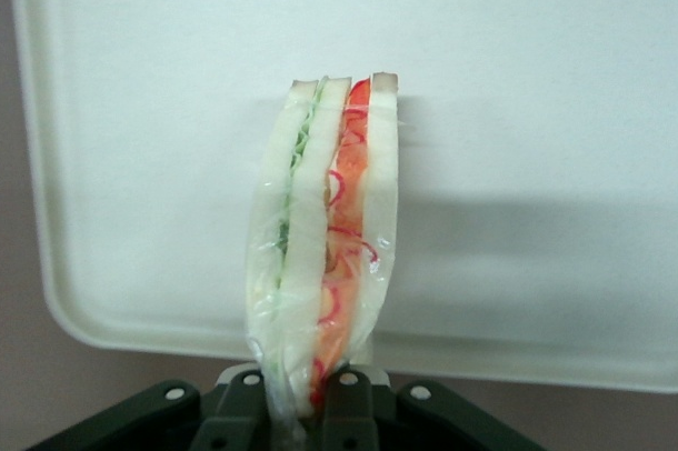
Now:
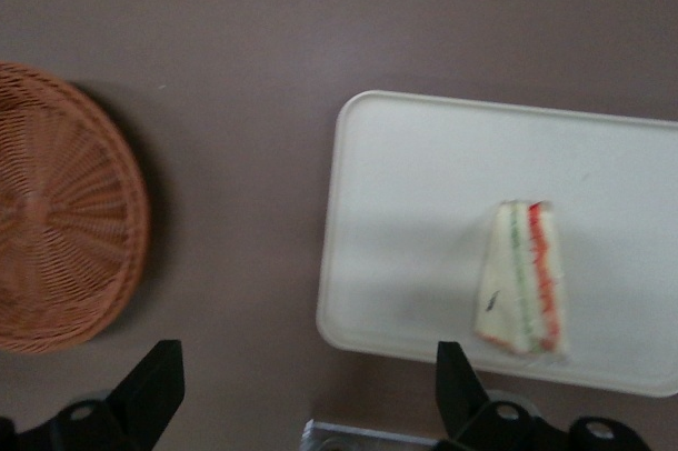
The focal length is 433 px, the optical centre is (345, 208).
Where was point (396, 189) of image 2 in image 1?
[154, 37]
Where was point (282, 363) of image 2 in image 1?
[19, 381]
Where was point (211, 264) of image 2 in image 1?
out of view
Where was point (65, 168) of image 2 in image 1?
out of view
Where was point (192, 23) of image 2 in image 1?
out of view
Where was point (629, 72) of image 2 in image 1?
out of view
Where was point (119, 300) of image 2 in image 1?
out of view
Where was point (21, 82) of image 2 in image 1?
out of view
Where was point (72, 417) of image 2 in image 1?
on the gripper
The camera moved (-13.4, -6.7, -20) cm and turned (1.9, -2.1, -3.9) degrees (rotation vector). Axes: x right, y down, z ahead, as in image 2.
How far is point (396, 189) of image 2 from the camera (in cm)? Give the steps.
Same point in image 1: (154, 37)
Lens distortion: small
Corrected for the turn = (154, 37) rotated by (-1.9, 2.1, 3.9) degrees = (186, 44)
Parallax in x = 186 - 396 = -210 px
Pixels from centre = 186 - 345 = -159 px
Depth = (focal length * move right - pixels from centre * move ahead) / parallax = (433 * (-13.4) - (-159) * (-20)) / (-210) = (-5802.2 - 3180) / (-210) = -8982.2 / (-210) = 42.8 cm
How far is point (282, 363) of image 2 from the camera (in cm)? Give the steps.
Same point in image 1: (19, 381)
Lens distortion: small
Corrected for the turn = (19, 381) rotated by (-1.9, 2.1, 3.9) degrees = (28, 371)
Parallax in x = 28 - 282 = -254 px
Pixels from centre = 28 - 345 = -317 px
Depth = (focal length * move right - pixels from centre * move ahead) / parallax = (433 * (-13.4) - (-317) * (-20)) / (-254) = (-5802.2 - 6340) / (-254) = -12142.2 / (-254) = 47.8 cm
